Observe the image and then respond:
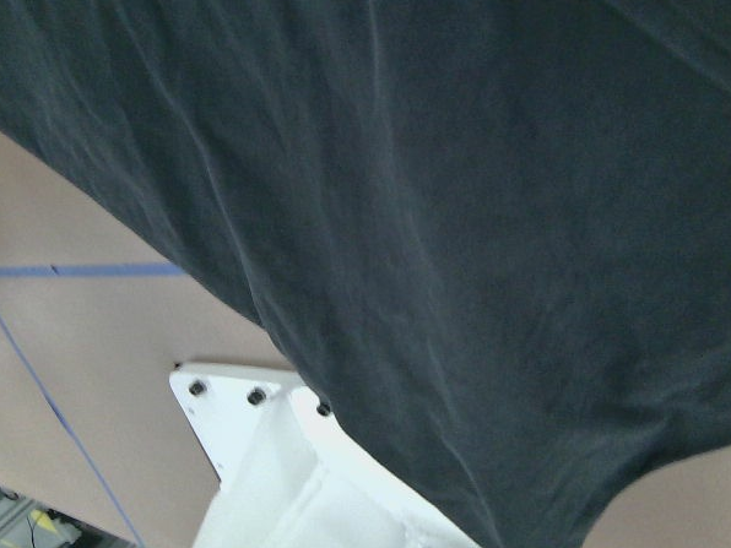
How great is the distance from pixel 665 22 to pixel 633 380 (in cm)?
14.6

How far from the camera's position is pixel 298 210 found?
29.9cm

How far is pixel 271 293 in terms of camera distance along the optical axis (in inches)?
12.97

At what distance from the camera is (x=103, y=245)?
0.410 metres

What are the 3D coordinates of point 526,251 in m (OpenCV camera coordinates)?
(0.070, -0.010, 0.245)

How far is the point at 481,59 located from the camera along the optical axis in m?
0.217

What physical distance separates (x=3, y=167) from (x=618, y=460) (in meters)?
0.451

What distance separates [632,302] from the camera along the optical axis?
0.239 meters

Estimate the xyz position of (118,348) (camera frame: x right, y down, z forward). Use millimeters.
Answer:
(-207, 63, 478)

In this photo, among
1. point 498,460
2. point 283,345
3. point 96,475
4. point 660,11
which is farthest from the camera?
point 96,475

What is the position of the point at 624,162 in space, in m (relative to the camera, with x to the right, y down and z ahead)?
(0.097, -0.042, 0.211)

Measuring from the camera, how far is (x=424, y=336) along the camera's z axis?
29.5 cm

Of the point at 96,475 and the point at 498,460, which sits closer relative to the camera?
the point at 498,460

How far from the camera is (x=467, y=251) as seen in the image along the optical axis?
0.255 metres

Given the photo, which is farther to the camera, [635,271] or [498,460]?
[498,460]

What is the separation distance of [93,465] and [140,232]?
401 mm

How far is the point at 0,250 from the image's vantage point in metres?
0.492

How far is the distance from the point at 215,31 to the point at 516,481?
270 millimetres

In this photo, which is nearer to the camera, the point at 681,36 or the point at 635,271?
the point at 681,36

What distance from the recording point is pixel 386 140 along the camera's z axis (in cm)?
25.3

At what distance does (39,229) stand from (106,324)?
8.9 cm

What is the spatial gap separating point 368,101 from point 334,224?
0.070m

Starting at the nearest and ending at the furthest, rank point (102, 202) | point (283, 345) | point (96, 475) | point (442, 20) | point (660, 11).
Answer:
1. point (660, 11)
2. point (442, 20)
3. point (283, 345)
4. point (102, 202)
5. point (96, 475)
